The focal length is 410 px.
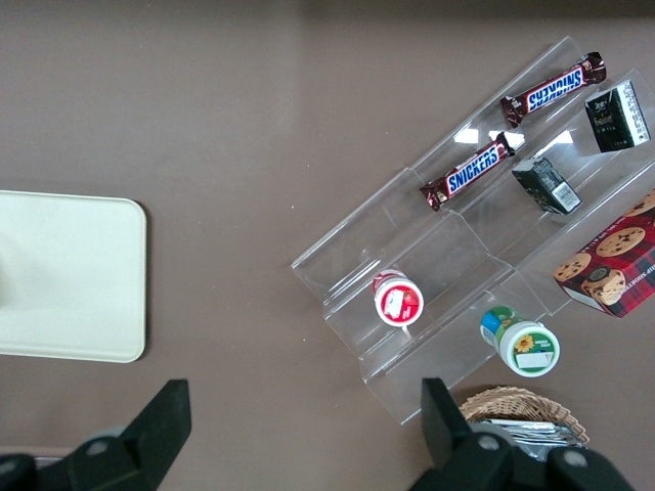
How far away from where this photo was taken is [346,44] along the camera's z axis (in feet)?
1.864

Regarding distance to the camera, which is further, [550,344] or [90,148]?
[90,148]

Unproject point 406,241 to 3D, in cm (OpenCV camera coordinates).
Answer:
(10.7, -0.1, 59.4)

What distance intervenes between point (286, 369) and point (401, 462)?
9.18 inches

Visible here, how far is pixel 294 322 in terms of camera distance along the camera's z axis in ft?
2.018

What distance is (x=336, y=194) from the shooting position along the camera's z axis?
1.947 ft

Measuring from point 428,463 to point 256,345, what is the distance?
0.351 meters

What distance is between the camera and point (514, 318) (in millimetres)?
412

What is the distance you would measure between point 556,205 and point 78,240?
66.6 cm

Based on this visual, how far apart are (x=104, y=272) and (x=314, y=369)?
0.350 meters

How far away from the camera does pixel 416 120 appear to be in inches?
22.78

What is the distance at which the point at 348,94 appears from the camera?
57.6 centimetres

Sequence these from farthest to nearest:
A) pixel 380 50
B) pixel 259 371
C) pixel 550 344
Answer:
1. pixel 259 371
2. pixel 380 50
3. pixel 550 344

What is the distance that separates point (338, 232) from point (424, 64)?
0.264m

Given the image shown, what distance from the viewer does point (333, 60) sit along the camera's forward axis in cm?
57.1

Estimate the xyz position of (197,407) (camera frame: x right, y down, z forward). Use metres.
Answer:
(-0.223, 0.270, 0.666)

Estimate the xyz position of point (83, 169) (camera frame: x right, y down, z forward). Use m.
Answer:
(-0.369, -0.108, 0.603)

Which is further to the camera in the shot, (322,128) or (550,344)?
(322,128)

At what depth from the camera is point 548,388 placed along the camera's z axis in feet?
1.997

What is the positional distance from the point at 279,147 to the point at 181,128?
0.475ft

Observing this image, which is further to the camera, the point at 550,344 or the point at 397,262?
the point at 397,262

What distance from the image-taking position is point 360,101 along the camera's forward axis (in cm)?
57.8

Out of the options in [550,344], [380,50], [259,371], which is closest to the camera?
[550,344]
